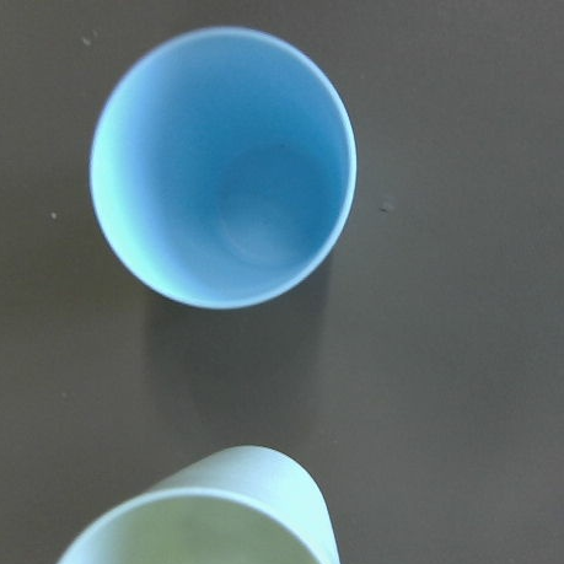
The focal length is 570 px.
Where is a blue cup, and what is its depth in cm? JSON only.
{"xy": [223, 154], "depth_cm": 23.2}
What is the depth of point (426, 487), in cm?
23.6
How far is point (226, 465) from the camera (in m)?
0.215
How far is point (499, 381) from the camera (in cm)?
23.0
